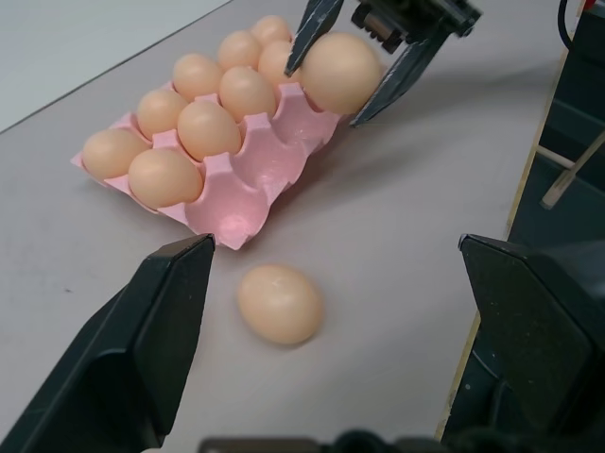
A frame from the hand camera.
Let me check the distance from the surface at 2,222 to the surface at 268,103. Estimated: 196 mm.
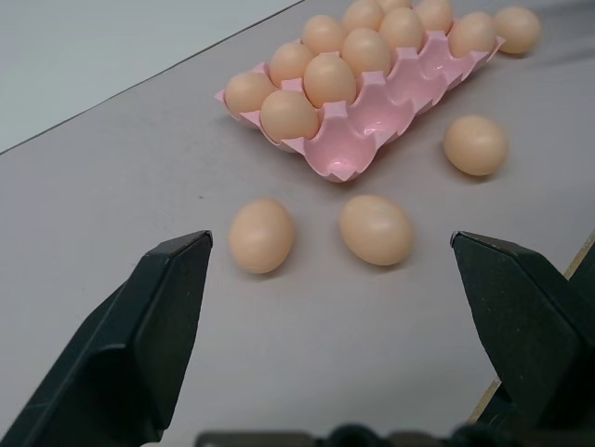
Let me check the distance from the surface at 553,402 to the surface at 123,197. Estimated: 272 mm.
